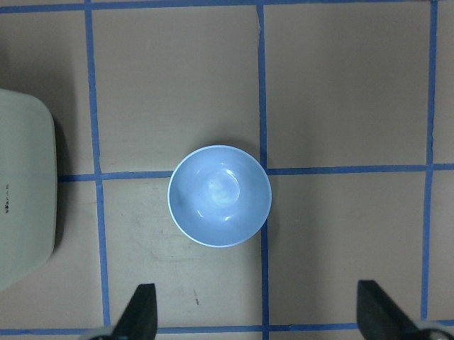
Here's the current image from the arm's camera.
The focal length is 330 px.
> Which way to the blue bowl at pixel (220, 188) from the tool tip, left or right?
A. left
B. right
A
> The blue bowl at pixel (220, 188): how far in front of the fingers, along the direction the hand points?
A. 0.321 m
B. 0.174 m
A
